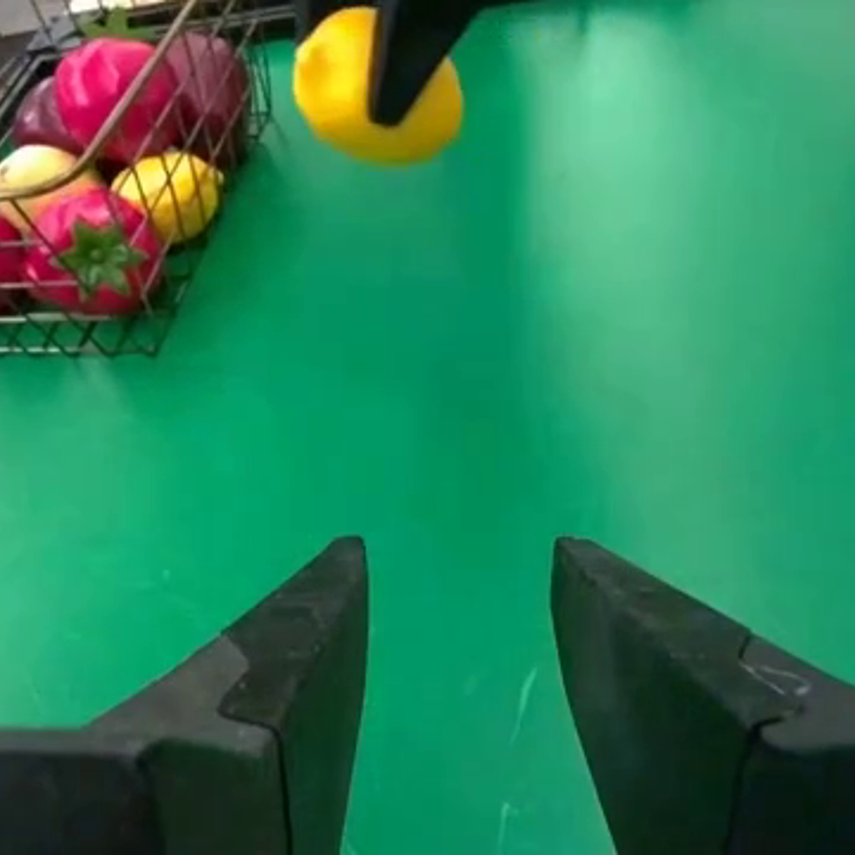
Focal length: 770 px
Gripper-to-lemon near <176, 210> alignment offset, please. Tell me briefly.
About 13.1cm to the left and 2.7cm up.
how far ahead of the gripper tips is the lemon near <176, 210> along its axis
Tell me briefly.
Still 34.9cm.
